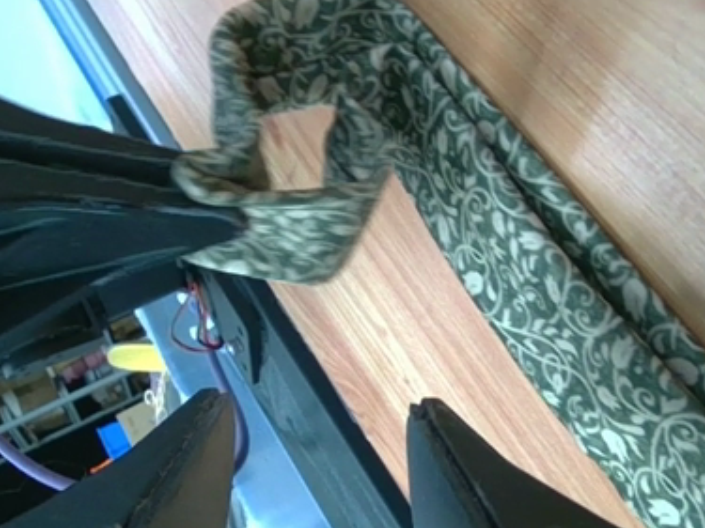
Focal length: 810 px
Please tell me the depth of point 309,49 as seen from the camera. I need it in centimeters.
17.6
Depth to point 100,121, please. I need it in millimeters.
617
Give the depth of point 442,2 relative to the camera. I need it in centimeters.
16.6
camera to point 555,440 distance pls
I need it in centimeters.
19.8
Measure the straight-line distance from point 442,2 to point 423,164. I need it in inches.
1.3
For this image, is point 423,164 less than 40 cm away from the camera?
Yep.
